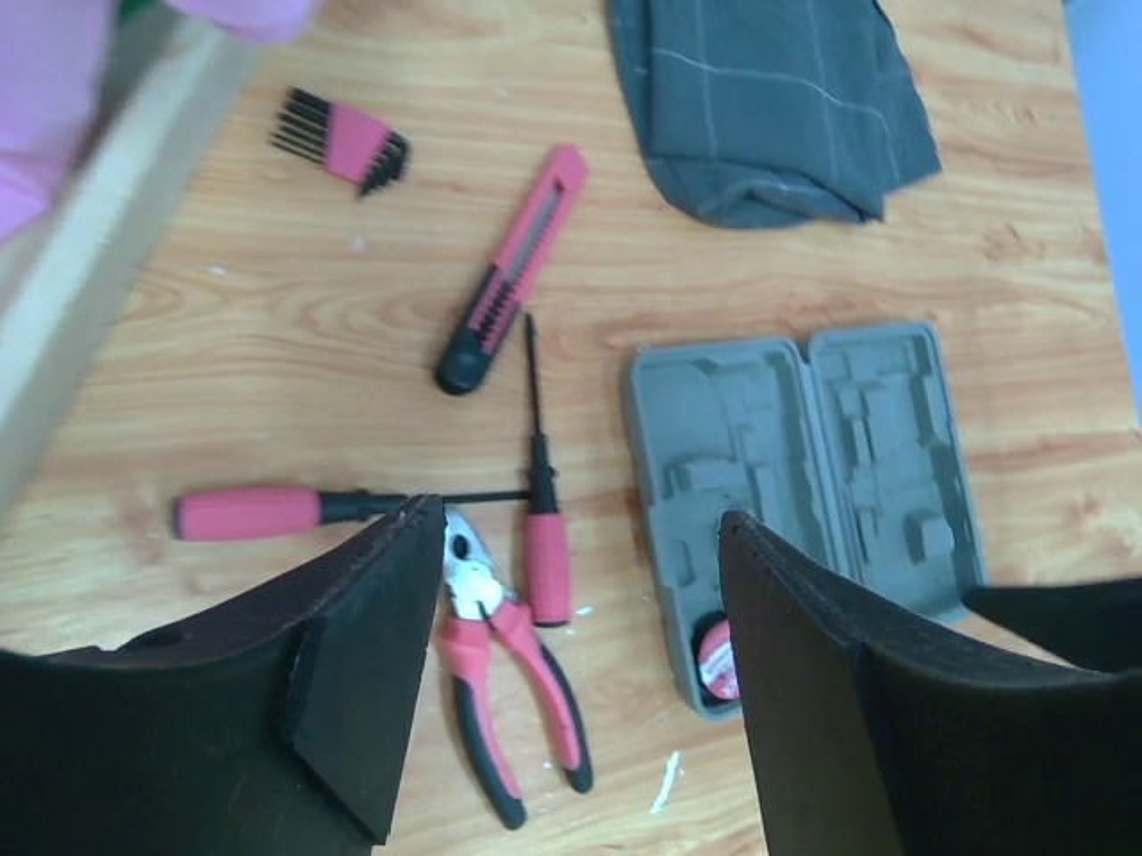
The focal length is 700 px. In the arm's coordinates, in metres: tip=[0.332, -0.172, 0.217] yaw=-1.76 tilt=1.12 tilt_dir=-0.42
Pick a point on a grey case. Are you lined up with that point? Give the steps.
Grey case: at (834, 444)
Going straight down, the gripper lands at: (397, 546)
Offset right in the image ≈ 0.271 m
Offset up in the image ≈ 0.075 m
Image right, in the arm's axes = (cos(yaw), sin(yaw)) = (cos(-1.76), sin(-1.76)) = (-0.188, -0.982)
Image up, in the arm's axes = (-sin(yaw), cos(yaw)) = (0.982, -0.188)
Move = offset right × image right + offset up × image up = 0.271 × (-0.188, -0.982) + 0.075 × (0.982, -0.188) = (0.023, -0.280) m
Target = tip + move = (0.332, -0.172) + (0.023, -0.280) = (0.355, -0.452) m
Distance to move = √(0.023² + (-0.280)²) = 0.281 m
Lined up (within 0.02 m)? 0.281 ≥ 0.02, so no
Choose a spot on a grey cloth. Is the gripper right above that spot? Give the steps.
Grey cloth: at (778, 115)
Going straight down, the gripper lands at: (397, 546)
Offset right in the image ≈ 0.206 m
Offset up in the image ≈ 0.275 m
Image right, in the arm's axes = (cos(yaw), sin(yaw)) = (cos(-1.76), sin(-1.76)) = (-0.188, -0.982)
Image up, in the arm's axes = (-sin(yaw), cos(yaw)) = (0.982, -0.188)
Move = offset right × image right + offset up × image up = 0.206 × (-0.188, -0.982) + 0.275 × (0.982, -0.188) = (0.231, -0.254) m
Target = tip + move = (0.332, -0.172) + (0.231, -0.254) = (0.563, -0.426) m
Distance to move = √(0.231² + (-0.254)²) = 0.343 m
Lined up (within 0.02 m)? 0.343 ≥ 0.02, so no
